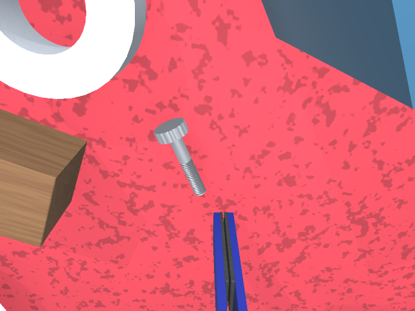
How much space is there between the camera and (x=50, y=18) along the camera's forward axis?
0.108 meters

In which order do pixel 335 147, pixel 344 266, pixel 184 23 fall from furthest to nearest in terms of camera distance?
1. pixel 344 266
2. pixel 335 147
3. pixel 184 23

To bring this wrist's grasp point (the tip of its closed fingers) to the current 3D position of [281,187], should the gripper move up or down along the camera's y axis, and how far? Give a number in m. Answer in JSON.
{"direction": "up", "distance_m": 0.020}

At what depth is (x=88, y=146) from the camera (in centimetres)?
13.5

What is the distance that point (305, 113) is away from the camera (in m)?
0.127

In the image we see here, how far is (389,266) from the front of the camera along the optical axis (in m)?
0.175

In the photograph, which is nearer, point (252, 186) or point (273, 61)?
point (273, 61)

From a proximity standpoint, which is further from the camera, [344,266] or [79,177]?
[344,266]

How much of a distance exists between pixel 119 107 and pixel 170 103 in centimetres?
2.2

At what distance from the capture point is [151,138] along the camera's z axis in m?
0.133

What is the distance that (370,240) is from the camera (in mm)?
164

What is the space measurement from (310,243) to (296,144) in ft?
0.220

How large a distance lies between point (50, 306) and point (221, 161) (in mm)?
160

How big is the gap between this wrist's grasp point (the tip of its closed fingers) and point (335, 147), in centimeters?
6.8

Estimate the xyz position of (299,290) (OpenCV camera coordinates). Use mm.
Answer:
(60, 89, 186)

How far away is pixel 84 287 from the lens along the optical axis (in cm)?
18.4

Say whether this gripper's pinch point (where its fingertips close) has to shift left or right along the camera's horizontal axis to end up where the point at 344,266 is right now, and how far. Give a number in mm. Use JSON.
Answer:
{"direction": "right", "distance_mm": 77}

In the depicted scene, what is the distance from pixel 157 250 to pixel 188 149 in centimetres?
7.1

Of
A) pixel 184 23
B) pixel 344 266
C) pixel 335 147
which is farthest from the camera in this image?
pixel 344 266

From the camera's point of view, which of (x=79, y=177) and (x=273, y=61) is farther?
(x=79, y=177)

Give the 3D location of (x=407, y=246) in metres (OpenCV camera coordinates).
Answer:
(0.117, 0.054, 0.167)

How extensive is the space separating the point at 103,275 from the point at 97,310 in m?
0.037

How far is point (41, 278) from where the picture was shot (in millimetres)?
180

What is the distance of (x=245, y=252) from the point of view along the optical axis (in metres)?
0.169

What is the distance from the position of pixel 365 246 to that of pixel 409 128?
7.6cm

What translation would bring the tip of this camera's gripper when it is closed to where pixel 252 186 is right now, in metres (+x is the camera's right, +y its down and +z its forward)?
(0.015, -0.020, -0.001)

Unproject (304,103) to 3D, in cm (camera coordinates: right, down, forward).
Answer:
(4.3, -2.3, 12.5)
